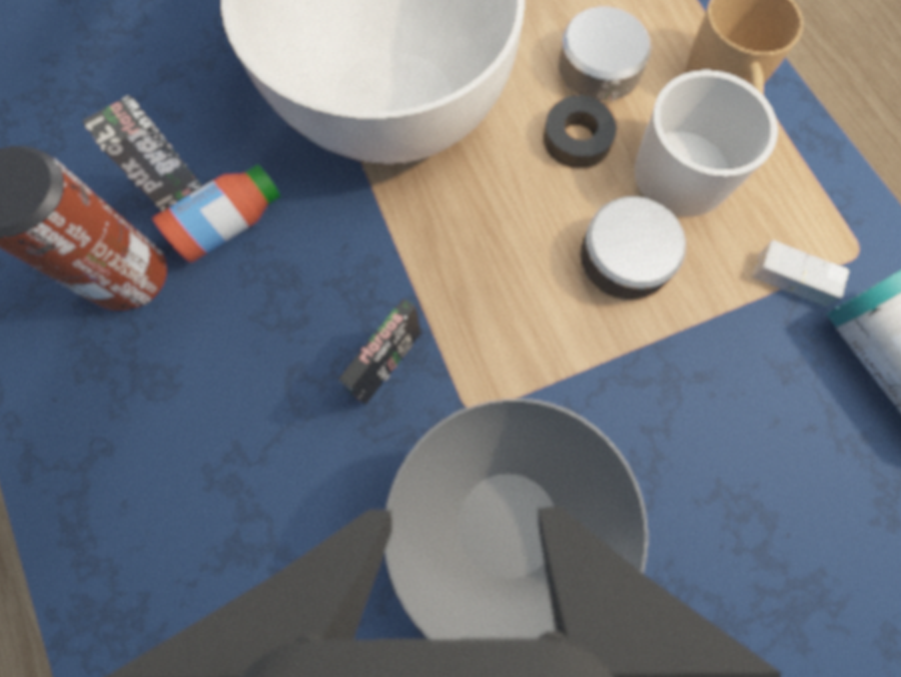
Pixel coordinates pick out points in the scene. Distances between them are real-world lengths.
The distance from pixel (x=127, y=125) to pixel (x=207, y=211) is 7.2 centimetres.
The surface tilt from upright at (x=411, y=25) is 47 deg.
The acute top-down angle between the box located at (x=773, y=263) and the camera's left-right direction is 24 deg.
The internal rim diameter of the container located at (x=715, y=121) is 9.5 centimetres.
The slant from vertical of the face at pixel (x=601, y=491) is 30 deg.
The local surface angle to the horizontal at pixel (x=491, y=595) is 55 deg.
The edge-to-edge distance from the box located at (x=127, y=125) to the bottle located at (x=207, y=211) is 0.7 centimetres.
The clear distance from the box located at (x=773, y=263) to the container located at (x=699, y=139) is 5.5 centimetres.
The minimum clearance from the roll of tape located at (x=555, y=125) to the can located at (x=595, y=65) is 1.2 centimetres.
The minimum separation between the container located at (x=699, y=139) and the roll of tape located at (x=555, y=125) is 2.4 centimetres.
